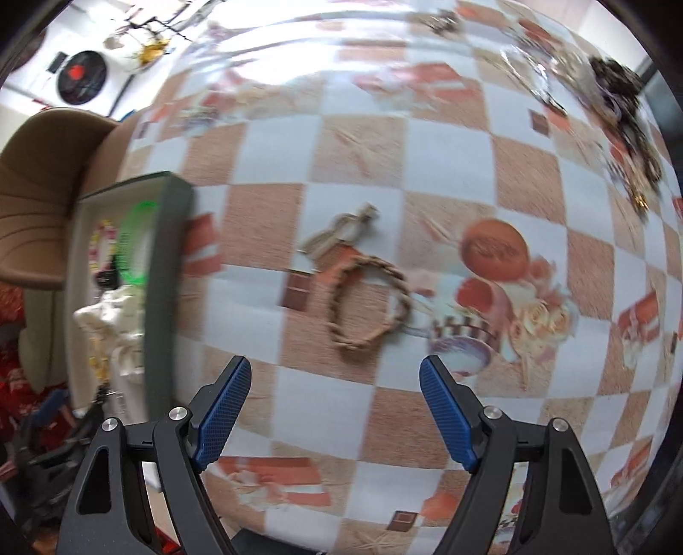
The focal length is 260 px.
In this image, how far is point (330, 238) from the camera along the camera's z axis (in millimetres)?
169

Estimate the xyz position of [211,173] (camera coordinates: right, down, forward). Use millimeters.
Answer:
(-105, -101, 191)

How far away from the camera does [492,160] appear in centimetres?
14.7

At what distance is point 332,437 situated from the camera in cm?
16.5

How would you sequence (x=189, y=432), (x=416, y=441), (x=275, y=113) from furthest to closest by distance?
(x=275, y=113)
(x=416, y=441)
(x=189, y=432)

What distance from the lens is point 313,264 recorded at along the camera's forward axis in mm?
170

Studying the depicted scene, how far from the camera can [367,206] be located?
0.532ft

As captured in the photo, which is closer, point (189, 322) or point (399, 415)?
point (399, 415)

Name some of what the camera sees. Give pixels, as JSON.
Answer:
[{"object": "braided brown rope bracelet", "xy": [368, 304]}]

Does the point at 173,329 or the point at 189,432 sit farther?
the point at 173,329

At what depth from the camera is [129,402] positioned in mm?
201

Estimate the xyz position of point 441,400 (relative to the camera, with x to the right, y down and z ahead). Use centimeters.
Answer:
(3.9, 4.0, 8.5)

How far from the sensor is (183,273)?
192 millimetres

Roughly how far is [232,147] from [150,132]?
153 mm

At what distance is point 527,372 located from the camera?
14.0cm

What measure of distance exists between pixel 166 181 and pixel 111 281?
12.9 cm

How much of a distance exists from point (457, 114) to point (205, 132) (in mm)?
223

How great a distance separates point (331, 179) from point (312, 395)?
0.148 meters
